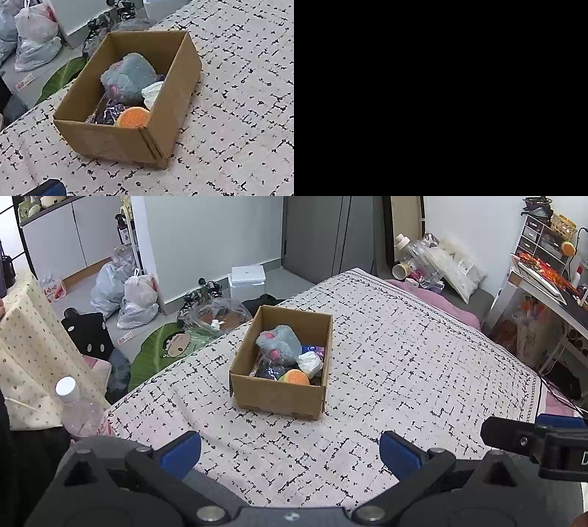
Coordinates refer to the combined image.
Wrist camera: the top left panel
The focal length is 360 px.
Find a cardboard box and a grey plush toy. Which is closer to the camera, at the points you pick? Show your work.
Cardboard box: pixel (117, 140), depth ≈ 46.5 cm
Grey plush toy: pixel (133, 76), depth ≈ 54.8 cm
Depths: 46.5 < 54.8
Closer: cardboard box
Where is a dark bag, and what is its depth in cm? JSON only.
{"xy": [109, 114], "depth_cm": 53.6}
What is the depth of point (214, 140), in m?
0.513
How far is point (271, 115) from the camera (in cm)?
51.1
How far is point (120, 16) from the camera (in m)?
1.566
